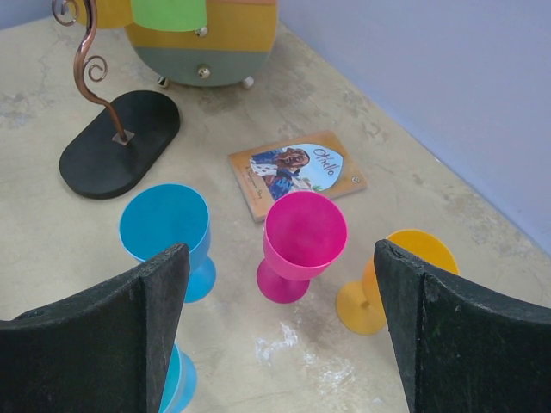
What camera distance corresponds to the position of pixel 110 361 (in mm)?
82

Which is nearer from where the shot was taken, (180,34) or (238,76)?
(180,34)

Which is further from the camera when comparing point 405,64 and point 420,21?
point 405,64

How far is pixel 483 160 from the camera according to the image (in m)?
0.581

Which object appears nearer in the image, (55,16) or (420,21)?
(55,16)

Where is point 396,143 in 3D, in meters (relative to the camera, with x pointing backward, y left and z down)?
(-0.627, -0.214, -0.126)

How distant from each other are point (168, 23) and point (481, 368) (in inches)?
16.70

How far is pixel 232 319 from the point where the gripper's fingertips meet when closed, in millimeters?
323

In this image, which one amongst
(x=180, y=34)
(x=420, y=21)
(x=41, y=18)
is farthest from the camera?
(x=41, y=18)

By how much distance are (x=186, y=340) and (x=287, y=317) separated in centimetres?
13.3

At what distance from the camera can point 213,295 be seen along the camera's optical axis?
0.452m

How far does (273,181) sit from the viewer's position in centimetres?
54.0

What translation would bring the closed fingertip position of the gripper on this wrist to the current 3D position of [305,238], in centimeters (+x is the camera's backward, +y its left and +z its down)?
(-25.2, -2.9, 1.7)

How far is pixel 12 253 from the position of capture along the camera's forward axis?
0.442 metres

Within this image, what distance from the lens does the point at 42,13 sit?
0.689 m

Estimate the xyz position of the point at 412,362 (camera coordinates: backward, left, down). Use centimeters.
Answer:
(-10.6, -4.2, 4.8)

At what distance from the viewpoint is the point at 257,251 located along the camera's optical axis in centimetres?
49.0

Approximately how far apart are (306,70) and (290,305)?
481 mm

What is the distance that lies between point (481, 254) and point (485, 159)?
0.165m

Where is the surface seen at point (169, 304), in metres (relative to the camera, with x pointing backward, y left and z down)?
(-0.123, 0.041, 0.034)

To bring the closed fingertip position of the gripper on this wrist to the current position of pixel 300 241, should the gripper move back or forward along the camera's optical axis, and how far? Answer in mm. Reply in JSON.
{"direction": "forward", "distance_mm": 256}

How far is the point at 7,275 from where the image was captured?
0.429 metres

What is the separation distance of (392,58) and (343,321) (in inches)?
18.48

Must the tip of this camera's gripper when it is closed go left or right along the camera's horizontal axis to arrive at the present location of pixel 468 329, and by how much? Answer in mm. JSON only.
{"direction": "right", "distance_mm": 42}

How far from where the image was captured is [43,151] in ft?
1.708

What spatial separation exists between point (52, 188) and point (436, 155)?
64.9cm

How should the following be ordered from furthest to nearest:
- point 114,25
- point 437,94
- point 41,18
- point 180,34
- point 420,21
point 41,18 → point 437,94 → point 420,21 → point 180,34 → point 114,25
